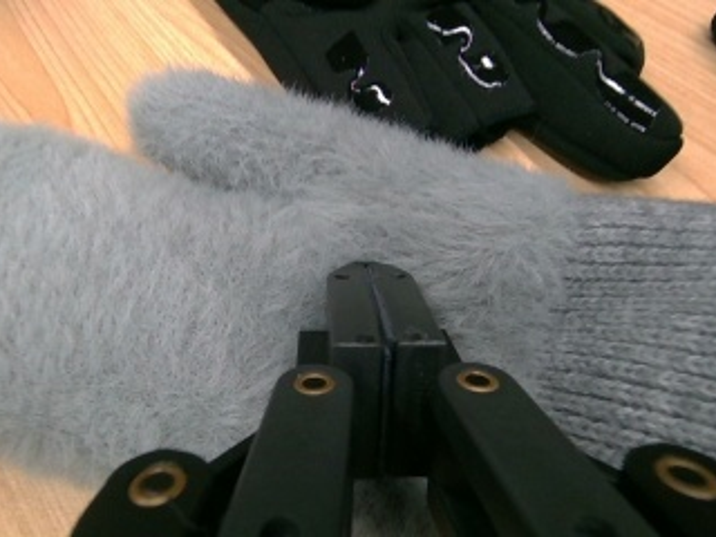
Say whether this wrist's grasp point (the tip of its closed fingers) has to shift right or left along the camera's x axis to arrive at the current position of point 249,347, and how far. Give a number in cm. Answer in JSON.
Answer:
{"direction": "left", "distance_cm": 2.3}

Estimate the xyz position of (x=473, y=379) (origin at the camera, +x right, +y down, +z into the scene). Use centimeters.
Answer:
(1.7, 1.6, 7.2)

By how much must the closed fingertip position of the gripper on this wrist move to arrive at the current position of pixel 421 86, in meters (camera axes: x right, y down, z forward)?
(0.017, -0.057, 0.022)

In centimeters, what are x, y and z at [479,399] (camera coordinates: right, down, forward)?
(1.6, 1.7, 6.6)

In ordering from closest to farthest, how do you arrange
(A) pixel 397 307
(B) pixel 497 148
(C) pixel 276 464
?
(C) pixel 276 464
(A) pixel 397 307
(B) pixel 497 148

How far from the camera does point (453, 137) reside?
0.131 meters

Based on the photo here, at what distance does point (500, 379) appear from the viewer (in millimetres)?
71

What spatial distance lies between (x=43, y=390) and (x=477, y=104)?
123 millimetres

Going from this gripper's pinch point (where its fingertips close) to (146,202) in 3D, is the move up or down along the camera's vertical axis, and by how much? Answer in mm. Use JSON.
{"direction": "up", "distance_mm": 23}

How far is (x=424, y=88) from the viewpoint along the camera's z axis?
135 mm

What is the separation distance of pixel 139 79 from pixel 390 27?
82 mm

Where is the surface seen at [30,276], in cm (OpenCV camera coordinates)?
(-7.1, 0.2, 10.0)

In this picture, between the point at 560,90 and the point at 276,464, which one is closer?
the point at 276,464

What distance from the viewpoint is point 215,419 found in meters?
0.092

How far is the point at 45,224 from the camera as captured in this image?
107 millimetres

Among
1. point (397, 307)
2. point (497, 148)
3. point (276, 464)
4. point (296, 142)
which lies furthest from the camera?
point (497, 148)

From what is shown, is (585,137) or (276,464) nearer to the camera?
(276,464)

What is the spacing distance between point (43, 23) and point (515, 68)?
0.162 meters

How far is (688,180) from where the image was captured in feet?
0.465

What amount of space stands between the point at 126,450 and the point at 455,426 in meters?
0.063

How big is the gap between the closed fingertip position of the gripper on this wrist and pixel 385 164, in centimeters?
3.2

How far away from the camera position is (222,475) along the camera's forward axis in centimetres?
6.0

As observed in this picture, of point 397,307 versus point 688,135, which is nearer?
point 397,307

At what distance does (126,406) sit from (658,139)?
0.140m

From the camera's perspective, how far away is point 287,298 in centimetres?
10.3

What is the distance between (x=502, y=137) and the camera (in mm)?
146

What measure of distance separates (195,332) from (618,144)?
0.115 metres
